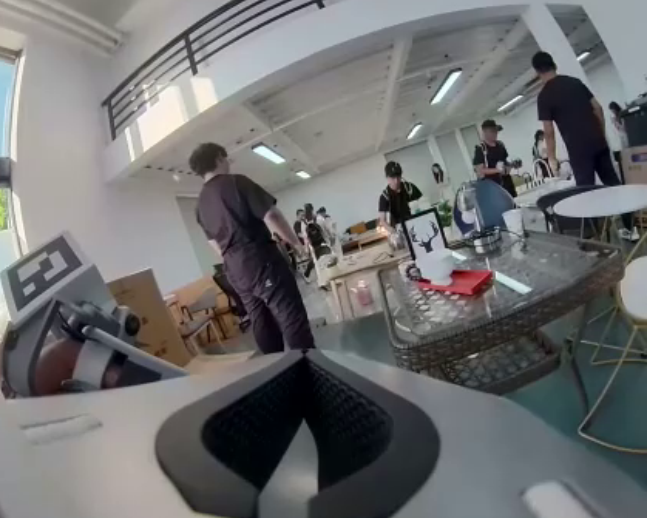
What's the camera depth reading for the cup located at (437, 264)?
Along the camera's viewing axis, the cup located at (437, 264) is 0.60 meters out.
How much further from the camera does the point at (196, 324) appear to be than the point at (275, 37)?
Behind the point at (275, 37), at a greater camera distance, sits the point at (196, 324), by 0.74 meters.
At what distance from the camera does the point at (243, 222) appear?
The distance between the camera and the point at (243, 222) comes out to 1.16 meters.
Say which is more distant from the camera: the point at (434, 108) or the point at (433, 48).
Comparing the point at (434, 108) with the point at (433, 48), the object at greater depth is the point at (434, 108).
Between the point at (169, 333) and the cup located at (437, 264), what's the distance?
Taking depth into account, the point at (169, 333) and the cup located at (437, 264) are 1.94 meters apart.
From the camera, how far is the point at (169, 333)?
The distance between the lens and the point at (169, 333) is 1.63 meters.
